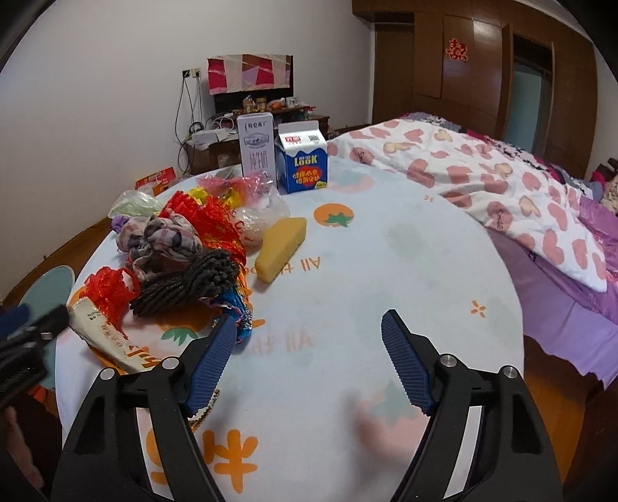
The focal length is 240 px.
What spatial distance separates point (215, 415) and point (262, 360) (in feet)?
0.187

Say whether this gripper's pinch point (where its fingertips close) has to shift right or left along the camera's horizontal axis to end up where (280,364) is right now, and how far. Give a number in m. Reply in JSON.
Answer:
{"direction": "left", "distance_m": 0.020}

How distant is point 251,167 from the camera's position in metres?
0.358

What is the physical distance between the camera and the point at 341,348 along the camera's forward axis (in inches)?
6.80

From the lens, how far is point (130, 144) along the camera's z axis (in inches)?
54.33

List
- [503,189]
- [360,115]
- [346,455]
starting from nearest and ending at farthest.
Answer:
[346,455] < [503,189] < [360,115]

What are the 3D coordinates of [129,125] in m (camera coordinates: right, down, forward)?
(-1.383, -1.012, 1.292)

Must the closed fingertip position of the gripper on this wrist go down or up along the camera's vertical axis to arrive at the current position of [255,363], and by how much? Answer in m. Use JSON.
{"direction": "down", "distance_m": 0.046}

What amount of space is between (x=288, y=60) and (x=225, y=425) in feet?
8.973

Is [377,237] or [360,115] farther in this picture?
[360,115]

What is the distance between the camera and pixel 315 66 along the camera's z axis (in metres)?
2.320

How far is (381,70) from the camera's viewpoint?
299.8cm

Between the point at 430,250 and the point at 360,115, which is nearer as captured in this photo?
the point at 430,250

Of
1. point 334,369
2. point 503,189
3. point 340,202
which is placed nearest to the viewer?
point 334,369

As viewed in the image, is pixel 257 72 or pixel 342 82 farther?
pixel 342 82

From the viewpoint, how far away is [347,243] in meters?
0.274

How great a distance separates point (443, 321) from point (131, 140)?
215.2 cm

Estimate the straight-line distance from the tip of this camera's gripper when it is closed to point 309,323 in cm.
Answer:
6.7

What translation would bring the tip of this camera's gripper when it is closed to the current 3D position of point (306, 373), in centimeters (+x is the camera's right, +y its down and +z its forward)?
(0.0, 5.0, 2.8)

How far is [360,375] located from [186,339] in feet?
0.475

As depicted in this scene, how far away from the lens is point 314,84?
8.134ft

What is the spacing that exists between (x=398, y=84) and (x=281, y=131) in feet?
12.829

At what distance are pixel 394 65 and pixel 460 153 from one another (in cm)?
335.6

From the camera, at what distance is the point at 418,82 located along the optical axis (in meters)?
2.434

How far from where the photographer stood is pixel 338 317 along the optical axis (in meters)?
0.196

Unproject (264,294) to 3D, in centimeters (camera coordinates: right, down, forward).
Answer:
(-3.8, 3.8, 21.9)

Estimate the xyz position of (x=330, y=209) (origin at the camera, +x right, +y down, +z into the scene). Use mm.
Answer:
(35, -62, 331)
